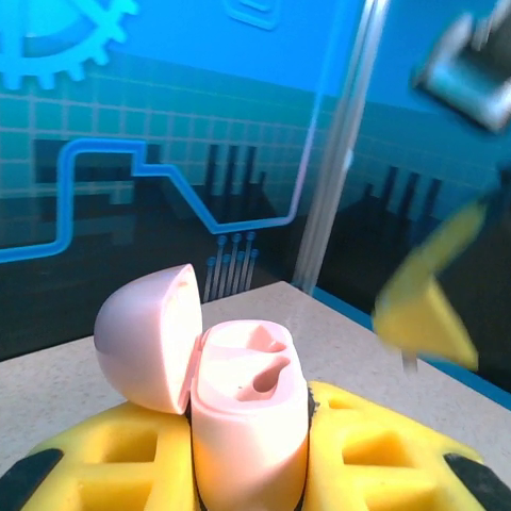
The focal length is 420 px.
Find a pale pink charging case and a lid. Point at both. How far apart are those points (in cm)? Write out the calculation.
Pale pink charging case: at (240, 372), depth: about 7.4 cm
Lid: at (150, 324), depth: about 6.4 cm
Difference in the image plane: about 1.7 cm
Depth difference = 7.4 - 6.4 = 1.0 cm
Total distance = sqrt(difference in the image plane^2 + depth difference^2) = sqrt(1.7^2 + 1.0^2) = 2.0 cm
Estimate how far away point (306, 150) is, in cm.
82.0
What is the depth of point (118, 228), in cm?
59.9
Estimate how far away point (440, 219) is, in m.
0.747
